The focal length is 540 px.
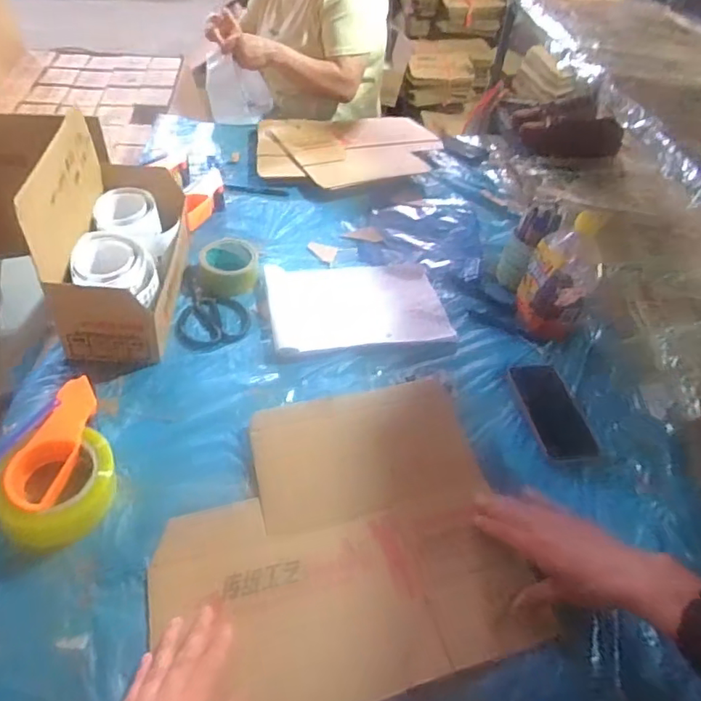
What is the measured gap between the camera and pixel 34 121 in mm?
927

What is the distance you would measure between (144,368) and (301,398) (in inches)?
8.69

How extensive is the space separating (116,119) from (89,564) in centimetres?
148.4

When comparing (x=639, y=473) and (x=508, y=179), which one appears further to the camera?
(x=508, y=179)

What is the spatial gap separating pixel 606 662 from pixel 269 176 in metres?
0.970

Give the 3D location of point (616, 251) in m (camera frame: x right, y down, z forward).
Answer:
(0.608, -0.232, 1.207)

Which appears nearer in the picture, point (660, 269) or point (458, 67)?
point (660, 269)

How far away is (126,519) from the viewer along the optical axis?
60.7 centimetres

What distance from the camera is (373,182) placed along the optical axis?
118.6cm

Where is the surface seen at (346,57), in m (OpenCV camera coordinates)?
(-0.009, -0.772, 1.317)

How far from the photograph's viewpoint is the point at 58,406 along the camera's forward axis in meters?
0.615

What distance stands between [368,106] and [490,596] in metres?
1.339

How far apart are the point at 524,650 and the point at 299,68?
4.261 feet

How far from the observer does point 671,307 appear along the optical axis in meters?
1.108

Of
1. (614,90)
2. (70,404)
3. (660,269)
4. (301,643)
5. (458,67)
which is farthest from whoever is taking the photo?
(458,67)

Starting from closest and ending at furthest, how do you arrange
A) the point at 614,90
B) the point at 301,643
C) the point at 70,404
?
the point at 301,643, the point at 70,404, the point at 614,90

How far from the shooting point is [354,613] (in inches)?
22.85

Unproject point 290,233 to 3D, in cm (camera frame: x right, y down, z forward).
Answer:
(-11.4, -23.1, 101.6)

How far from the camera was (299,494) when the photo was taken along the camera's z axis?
0.646 m

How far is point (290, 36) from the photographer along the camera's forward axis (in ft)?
4.481

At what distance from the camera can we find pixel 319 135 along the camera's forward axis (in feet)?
4.236

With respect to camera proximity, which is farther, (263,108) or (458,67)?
(458,67)
